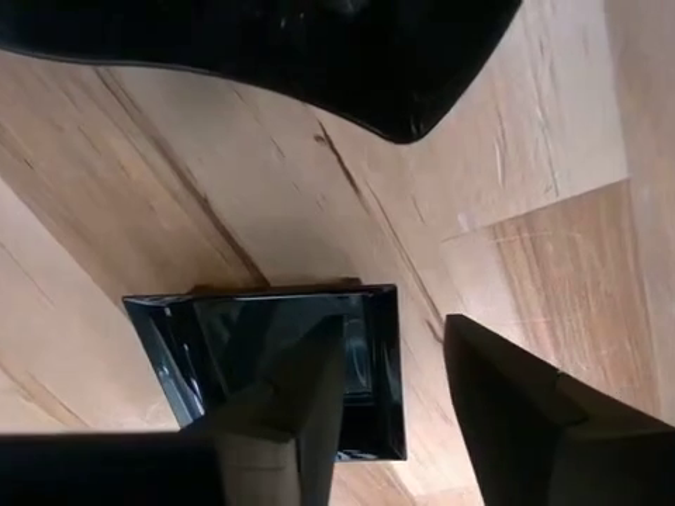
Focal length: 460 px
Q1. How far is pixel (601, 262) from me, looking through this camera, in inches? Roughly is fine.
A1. Around 4 inches.

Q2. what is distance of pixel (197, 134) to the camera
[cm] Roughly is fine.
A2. Around 10 centimetres.

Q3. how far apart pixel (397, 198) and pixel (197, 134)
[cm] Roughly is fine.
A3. Around 5 centimetres.

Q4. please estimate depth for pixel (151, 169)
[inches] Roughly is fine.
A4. Around 4 inches.

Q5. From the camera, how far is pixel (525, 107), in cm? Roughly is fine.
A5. Around 9 centimetres.

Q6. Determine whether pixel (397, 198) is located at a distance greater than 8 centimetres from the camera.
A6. Yes.

